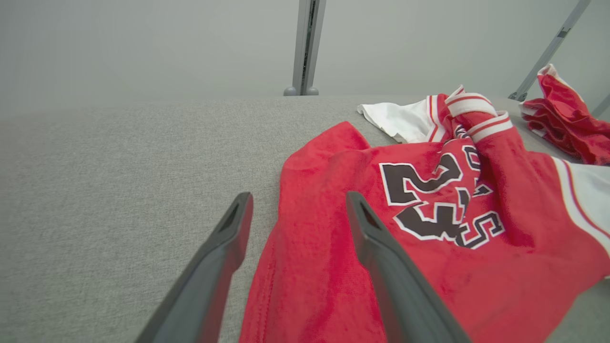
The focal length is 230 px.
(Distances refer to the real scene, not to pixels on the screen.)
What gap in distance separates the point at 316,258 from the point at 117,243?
14.2 centimetres

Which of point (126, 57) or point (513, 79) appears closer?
point (126, 57)

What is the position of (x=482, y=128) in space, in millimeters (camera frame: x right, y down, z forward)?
(177, -40, 229)

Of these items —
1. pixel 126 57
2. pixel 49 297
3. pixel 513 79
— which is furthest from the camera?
pixel 513 79

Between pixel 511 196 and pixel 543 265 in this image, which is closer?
pixel 543 265

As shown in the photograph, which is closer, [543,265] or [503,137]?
[543,265]

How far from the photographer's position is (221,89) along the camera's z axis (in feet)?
2.13

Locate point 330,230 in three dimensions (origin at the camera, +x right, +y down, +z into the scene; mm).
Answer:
(17, 41, 154)

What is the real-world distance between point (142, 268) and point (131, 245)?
0.02 m

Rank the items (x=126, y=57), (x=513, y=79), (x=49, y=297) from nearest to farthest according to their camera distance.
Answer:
(x=49, y=297), (x=126, y=57), (x=513, y=79)

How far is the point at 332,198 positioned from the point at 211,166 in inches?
5.12

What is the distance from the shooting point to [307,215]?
159 millimetres

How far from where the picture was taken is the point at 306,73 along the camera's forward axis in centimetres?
69.2

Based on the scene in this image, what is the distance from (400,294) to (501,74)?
1196 mm

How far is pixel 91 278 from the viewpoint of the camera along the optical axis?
0.15 metres

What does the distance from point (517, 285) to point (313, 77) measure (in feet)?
2.16

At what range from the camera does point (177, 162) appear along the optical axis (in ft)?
0.75

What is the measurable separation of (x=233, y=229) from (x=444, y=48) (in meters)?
0.93

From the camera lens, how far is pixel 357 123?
323mm

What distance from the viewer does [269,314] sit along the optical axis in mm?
133

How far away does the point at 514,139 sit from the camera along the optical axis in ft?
0.73

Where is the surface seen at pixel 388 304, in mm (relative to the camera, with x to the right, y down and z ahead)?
(23, 37, 63)

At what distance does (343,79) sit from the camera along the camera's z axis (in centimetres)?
73.4
